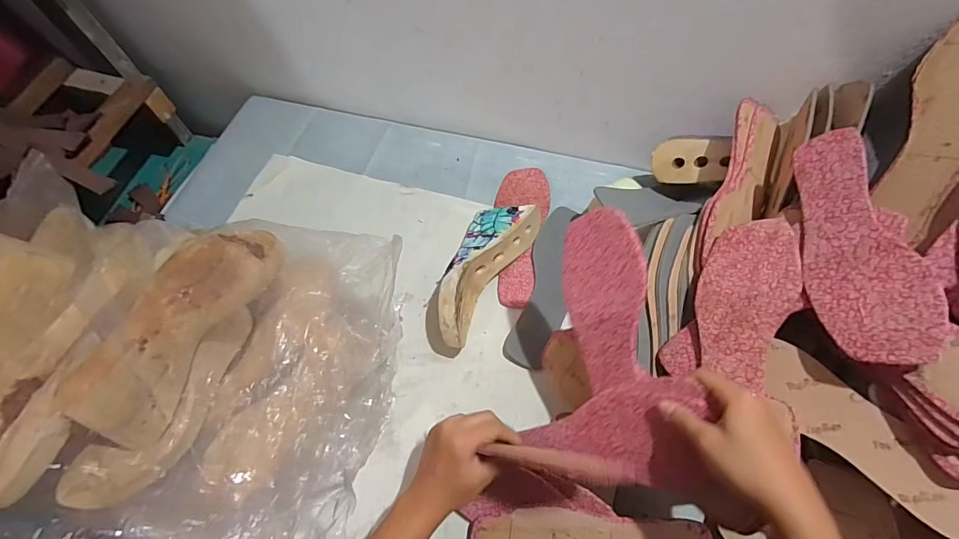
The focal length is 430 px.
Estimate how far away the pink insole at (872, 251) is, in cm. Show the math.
Edges: (854, 130), (874, 364)
Actual size ≈ 21.9 cm
Size in pixels = √((874 − 854)² + (364 − 130)²) = 235 px
Distance = focal length × actual size / size in pixels = 430 × 21.9 / 235 = 40.1 cm
